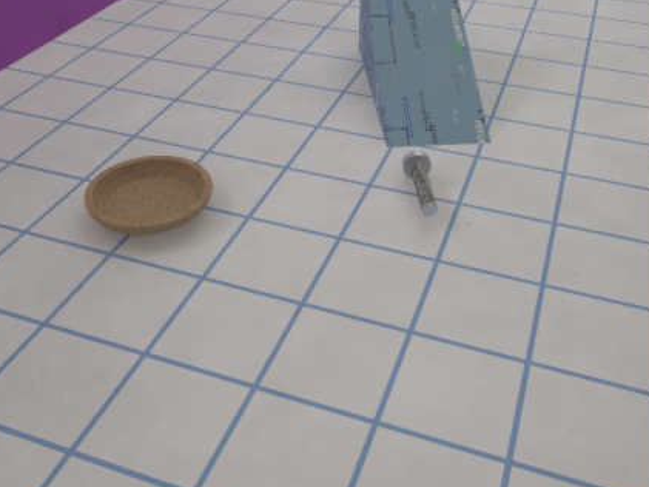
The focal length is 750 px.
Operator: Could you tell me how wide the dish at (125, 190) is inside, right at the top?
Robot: 5.5cm
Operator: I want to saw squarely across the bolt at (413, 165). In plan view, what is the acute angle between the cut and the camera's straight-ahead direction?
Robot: 87 deg
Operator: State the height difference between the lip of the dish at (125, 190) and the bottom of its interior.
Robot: 0.8cm
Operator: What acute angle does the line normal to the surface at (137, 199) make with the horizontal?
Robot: 90 deg
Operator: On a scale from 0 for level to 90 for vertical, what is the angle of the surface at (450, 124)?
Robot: 24 deg
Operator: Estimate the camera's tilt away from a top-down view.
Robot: 51 deg
